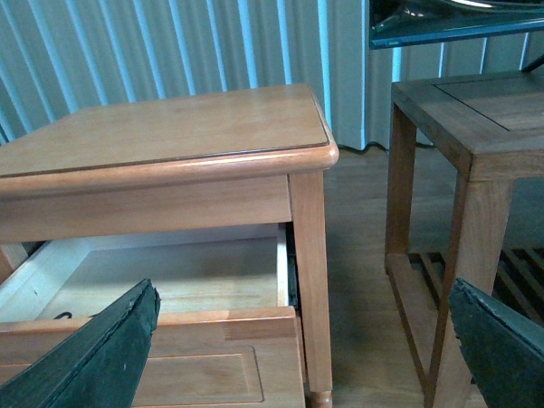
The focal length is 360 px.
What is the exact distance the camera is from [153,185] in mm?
393

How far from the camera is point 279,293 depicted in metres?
0.373

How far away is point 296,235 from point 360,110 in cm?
120.6

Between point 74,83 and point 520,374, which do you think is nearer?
point 520,374

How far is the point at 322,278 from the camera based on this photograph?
459mm

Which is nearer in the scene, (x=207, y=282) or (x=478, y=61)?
(x=207, y=282)

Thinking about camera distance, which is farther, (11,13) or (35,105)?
(35,105)

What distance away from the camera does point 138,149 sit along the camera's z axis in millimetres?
427

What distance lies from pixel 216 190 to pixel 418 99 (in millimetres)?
382

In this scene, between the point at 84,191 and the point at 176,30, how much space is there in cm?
120.0

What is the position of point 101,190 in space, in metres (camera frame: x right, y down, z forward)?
(-0.192, -0.015, 0.401)

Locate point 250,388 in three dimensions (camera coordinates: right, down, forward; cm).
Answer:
(-2.1, 17.6, 33.9)

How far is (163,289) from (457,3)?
53.3 cm

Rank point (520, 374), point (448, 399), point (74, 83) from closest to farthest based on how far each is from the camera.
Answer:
point (520, 374) < point (448, 399) < point (74, 83)

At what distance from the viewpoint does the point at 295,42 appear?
1.404 metres

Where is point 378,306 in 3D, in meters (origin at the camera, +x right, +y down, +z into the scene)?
(0.238, 0.228, 0.803)

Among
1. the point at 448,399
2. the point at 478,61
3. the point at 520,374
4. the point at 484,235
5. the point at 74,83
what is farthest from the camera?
the point at 74,83

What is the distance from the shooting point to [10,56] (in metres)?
1.444

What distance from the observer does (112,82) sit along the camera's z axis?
1.498m

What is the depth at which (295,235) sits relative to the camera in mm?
428

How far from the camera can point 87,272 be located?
0.548m

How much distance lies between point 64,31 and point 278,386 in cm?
160.2

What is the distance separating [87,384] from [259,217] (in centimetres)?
35.4
